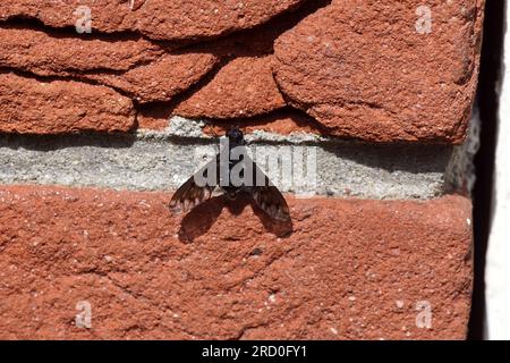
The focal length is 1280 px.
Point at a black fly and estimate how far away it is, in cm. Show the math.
Position in the image: (229, 187)
Opposite edges: (185, 182), (279, 191)
Size in pixels = sqrt((279 - 185)^2 + (191 - 182)^2) = 94 px
Physical size ≈ 1.8 cm
Distance from the camera = focal length * physical size / size in pixels = 1280 * 1.8 / 94 = 24.5 cm
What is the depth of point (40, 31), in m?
0.23
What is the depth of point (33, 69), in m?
0.23
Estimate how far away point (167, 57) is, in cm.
23.2
